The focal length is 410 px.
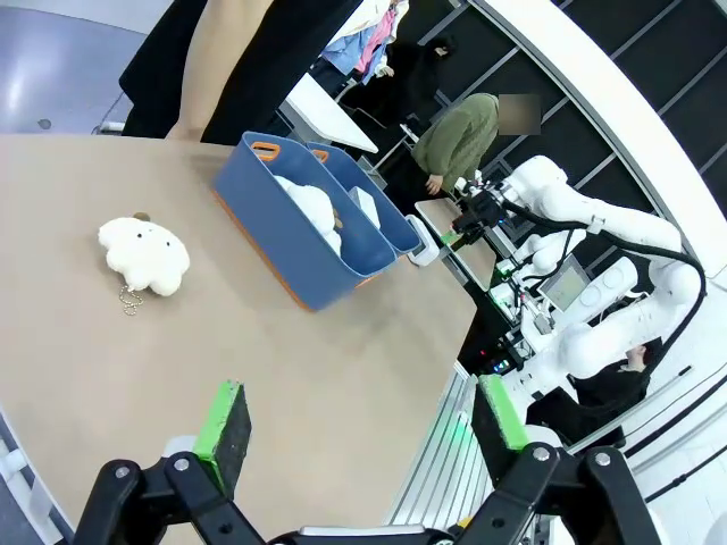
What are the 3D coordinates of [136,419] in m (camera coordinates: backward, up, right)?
(-0.285, -0.114, -0.183)

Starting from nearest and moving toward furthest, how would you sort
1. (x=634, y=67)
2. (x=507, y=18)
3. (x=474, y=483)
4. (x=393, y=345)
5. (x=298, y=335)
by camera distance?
(x=298, y=335)
(x=393, y=345)
(x=474, y=483)
(x=634, y=67)
(x=507, y=18)

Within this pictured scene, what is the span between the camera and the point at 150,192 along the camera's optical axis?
467mm

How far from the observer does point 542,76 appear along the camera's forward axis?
3818 millimetres

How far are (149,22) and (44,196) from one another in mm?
3443

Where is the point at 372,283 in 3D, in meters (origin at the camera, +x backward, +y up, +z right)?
(-0.778, -0.009, 0.017)

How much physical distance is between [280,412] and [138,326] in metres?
0.169

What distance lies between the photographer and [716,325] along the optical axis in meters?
2.598

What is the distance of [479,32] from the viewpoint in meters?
4.020

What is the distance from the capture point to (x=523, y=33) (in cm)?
370.0

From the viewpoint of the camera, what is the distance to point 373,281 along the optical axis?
0.782 meters

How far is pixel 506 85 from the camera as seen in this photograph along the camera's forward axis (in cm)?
403.6

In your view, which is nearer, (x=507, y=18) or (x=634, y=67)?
(x=634, y=67)

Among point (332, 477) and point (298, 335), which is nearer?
point (332, 477)

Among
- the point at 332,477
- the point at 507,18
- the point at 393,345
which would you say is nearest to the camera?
the point at 332,477

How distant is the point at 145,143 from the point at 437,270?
841 millimetres

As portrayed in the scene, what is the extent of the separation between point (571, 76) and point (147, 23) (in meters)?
4.091

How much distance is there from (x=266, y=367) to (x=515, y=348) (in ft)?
6.722

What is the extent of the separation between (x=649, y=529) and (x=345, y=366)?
49.9 centimetres

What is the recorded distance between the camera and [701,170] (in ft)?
10.022

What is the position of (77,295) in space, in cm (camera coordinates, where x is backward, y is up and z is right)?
(-30.7, -1.5, -25.5)

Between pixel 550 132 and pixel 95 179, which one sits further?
pixel 550 132

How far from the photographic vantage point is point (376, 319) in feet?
2.277
